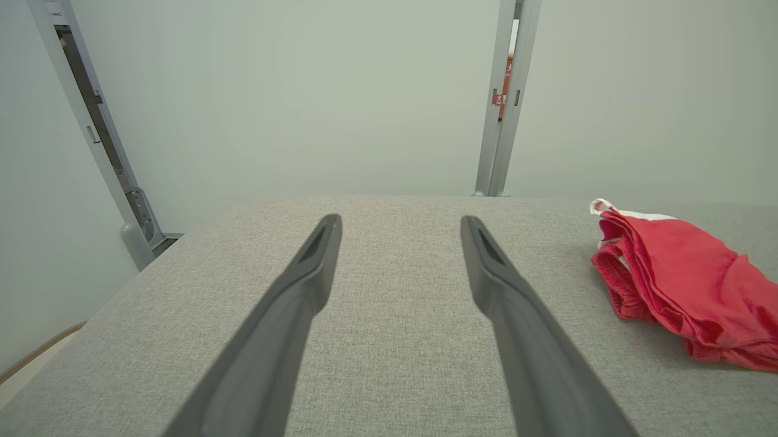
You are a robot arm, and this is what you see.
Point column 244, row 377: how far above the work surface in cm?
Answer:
17.2
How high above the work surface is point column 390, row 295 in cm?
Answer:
0.0
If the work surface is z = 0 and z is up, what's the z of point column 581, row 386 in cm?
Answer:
16.8
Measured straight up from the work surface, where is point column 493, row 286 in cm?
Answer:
16.5
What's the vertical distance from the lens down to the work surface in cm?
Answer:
22.6
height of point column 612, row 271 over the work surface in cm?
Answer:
2.1
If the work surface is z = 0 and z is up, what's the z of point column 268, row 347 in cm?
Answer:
17.1
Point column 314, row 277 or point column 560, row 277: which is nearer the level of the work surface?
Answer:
point column 560, row 277
